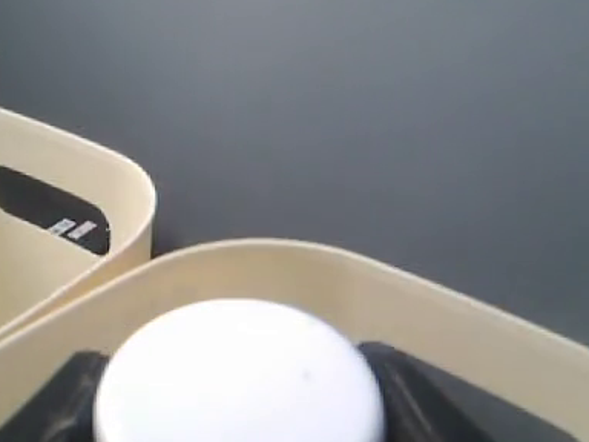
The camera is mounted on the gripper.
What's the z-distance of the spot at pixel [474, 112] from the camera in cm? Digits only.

62.7

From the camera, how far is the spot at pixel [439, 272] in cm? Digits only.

71.4

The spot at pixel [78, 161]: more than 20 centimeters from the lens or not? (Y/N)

Y

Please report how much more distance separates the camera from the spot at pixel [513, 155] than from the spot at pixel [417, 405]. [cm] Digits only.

53.1

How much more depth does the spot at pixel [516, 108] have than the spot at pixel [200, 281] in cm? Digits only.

35.8

